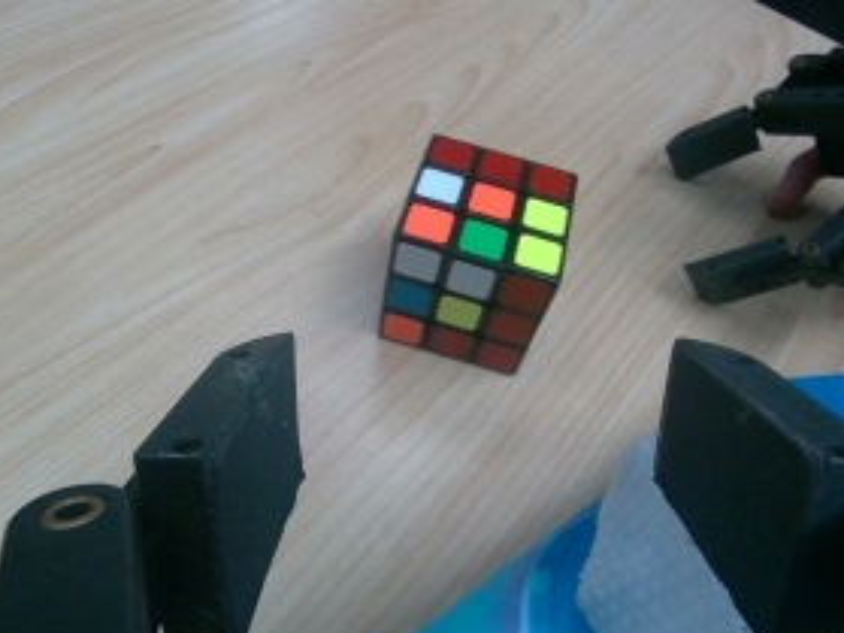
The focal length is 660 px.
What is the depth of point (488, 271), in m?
0.213
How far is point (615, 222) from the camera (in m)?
0.311
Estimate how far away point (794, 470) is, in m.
0.071
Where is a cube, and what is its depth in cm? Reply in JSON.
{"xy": [485, 222], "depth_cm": 21.9}
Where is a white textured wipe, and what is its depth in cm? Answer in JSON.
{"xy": [654, 601], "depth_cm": 12.8}
